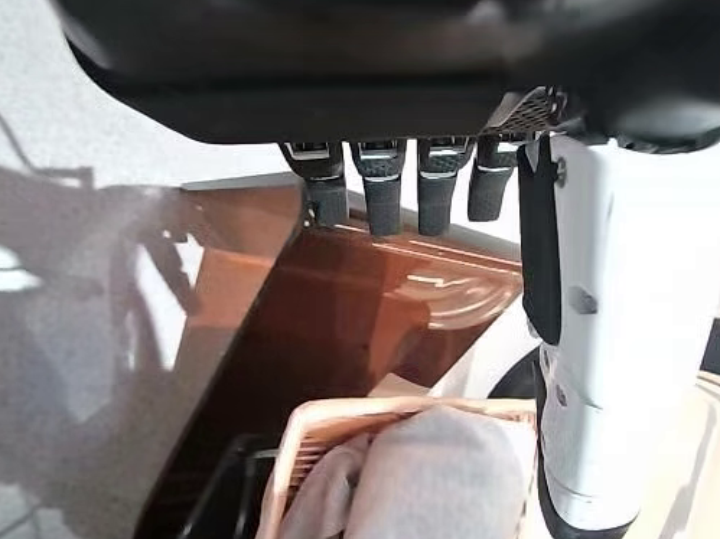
How far is point (160, 405) from where the picture was taken? Roughly is fine.
55 cm.

How far is point (276, 518) from where the picture was taken? Roughly is fine.
28 cm.

How far is the box near (323, 313) from where the picture was taken? Roughly is fine.
39 cm.

How far is point (342, 252) from where the picture was taken? Roughly is fine.
34 cm.

